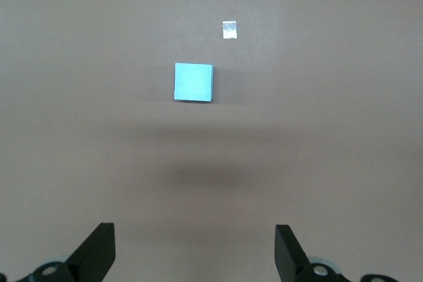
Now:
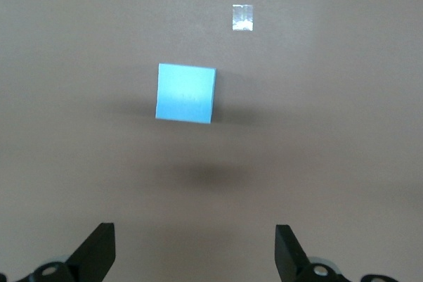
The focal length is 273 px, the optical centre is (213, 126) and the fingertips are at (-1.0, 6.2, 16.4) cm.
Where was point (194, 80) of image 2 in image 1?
[198, 73]
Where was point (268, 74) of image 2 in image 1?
[250, 68]
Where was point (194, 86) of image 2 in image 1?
[199, 76]
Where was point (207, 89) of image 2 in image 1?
[208, 78]
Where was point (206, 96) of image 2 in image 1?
[207, 83]
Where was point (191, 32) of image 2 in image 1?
[195, 42]
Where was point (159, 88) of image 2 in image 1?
[175, 79]
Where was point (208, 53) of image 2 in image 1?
[207, 55]
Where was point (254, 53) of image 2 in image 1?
[239, 54]
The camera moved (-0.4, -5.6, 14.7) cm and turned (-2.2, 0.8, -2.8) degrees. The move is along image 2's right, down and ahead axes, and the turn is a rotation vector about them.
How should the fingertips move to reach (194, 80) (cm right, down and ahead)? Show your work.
In image 1: (198, 73)
Lens distortion: small
Without the rotation = (198, 73) rotated by (2.2, -0.8, 2.8) degrees = (197, 61)
Shift in y = 61 - 80 = -19 px
Pixels from centre = 61 - 126 = -65 px
Depth = (focal length · move down - pixels from centre · move ahead) / shift = (273 · (-5.6) - (-65) · 14.7) / (-19) = (-1528.8 - (-955.5)) / (-19) = -573.3 / (-19) = 30.2 cm
Right of the camera = (x - centre x) · depth / focal length = (194 - 213) · 30.2 / 273 = -2.1 cm
Down from the camera = (y - centre y) · depth / focal length = (80 - 126) · 30.2 / 273 = -5.1 cm
From the fingertips = (right, down, depth) - fingertips = (-2.1, -5.1, 30.2) - (-1.0, 6.2, 16.4) = (-1.1, -11.3, 13.8) cm
Between the fingers? no
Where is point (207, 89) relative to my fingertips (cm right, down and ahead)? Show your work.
In image 1: (208, 78)
Lens distortion: small
Without the rotation = (208, 78) rotated by (2.2, -0.8, 2.8) degrees = (207, 67)
Shift in y = 67 - 89 = -22 px
Pixels from centre = 67 - 126 = -59 px
Depth = (focal length · move down - pixels from centre · move ahead) / shift = (273 · (-5.6) - (-59) · 14.7) / (-22) = (-1528.8 - (-867.3)) / (-22) = -661.5 / (-22) = 30.1 cm
Right of the camera = (x - centre x) · depth / focal length = (207 - 213) · 30.1 / 273 = -0.7 cm
Down from the camera = (y - centre y) · depth / focal length = (89 - 126) · 30.1 / 273 = -4.1 cm
From the fingertips = (right, down, depth) - fingertips = (-0.7, -4.1, 30.1) - (-1.0, 6.2, 16.4) = (0.3, -10.3, 13.7) cm
Between the fingers? no
